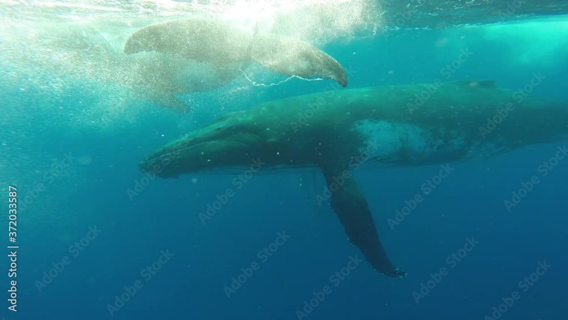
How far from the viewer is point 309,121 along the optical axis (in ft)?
25.9

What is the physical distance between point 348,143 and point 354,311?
59.6 feet

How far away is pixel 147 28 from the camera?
7.98 metres

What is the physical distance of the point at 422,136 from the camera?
27.6ft

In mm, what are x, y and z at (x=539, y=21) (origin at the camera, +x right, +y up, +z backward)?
(17109, 9287, -20750)

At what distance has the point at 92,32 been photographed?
55.3 ft

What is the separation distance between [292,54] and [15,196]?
1369cm

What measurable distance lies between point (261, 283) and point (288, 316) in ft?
12.4

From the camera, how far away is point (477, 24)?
2202cm

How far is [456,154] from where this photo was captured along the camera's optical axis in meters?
9.41

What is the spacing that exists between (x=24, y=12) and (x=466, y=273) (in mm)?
31860

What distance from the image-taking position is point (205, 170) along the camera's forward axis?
766cm

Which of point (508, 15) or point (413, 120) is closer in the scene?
point (413, 120)

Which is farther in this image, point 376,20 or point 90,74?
point 90,74

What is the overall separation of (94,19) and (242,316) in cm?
2223

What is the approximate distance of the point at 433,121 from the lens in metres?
8.44

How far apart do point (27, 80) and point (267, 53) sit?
29498mm

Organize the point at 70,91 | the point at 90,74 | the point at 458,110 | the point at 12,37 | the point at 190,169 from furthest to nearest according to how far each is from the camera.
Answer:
1. the point at 70,91
2. the point at 90,74
3. the point at 12,37
4. the point at 458,110
5. the point at 190,169

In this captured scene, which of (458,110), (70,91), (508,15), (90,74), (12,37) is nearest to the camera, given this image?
(458,110)

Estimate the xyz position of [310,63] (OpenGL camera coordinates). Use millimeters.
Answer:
(557, 1993, -6391)

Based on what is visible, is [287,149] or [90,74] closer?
[287,149]

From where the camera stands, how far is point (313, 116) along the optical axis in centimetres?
797

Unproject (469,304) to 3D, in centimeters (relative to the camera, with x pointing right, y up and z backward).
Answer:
(1336, -1040, -2231)
